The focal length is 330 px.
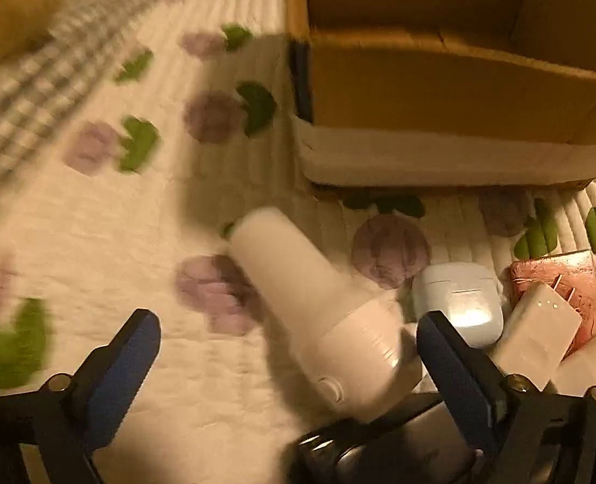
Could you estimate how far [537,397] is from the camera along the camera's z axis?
0.061m

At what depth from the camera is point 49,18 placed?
138 millimetres

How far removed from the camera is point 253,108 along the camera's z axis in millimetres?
205

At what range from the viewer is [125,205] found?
0.150 metres

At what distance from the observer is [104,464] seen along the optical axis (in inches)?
3.27

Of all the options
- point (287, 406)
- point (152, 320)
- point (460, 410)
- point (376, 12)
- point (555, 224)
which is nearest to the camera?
point (460, 410)

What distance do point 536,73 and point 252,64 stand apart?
0.200 metres

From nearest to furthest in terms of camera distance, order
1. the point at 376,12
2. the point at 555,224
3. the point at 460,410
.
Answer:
1. the point at 460,410
2. the point at 555,224
3. the point at 376,12

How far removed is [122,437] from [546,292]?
202 millimetres

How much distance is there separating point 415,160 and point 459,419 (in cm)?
10.5

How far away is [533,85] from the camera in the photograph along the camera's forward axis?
0.089 metres

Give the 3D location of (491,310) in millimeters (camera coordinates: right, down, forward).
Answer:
(96, 35, 142)

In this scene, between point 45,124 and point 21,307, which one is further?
point 45,124

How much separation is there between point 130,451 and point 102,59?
25.4 centimetres

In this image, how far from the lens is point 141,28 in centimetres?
23.2

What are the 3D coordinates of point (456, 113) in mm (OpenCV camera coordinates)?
(59, -47, 107)

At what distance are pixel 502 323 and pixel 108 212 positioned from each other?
0.202 meters

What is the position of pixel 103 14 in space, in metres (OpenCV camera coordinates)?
(-0.155, -0.179, 0.185)

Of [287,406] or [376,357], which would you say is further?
[287,406]

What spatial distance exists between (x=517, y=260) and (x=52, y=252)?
23.6 cm

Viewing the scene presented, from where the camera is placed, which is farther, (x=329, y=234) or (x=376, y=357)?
(x=329, y=234)

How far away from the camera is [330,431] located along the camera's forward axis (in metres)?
0.116

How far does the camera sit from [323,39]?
86 millimetres
